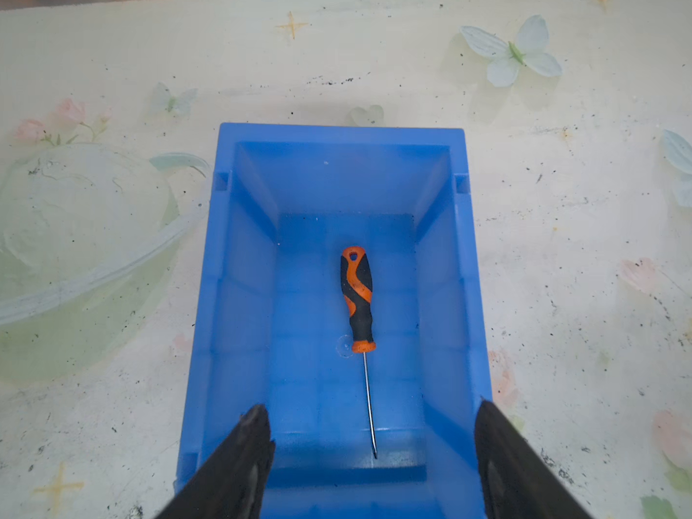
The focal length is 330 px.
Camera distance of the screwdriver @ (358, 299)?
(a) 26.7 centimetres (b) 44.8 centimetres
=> (a) 26.7 centimetres
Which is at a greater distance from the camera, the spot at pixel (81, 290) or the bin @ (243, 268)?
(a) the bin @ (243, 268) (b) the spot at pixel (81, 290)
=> (b) the spot at pixel (81, 290)
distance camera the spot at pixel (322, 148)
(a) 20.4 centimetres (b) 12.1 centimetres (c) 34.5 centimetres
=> (a) 20.4 centimetres
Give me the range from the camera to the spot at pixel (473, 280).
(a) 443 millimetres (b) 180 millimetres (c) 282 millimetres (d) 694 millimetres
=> (b) 180 millimetres
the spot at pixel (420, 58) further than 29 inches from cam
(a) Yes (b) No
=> (b) No
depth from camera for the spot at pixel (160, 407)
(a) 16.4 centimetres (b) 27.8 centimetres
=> (b) 27.8 centimetres
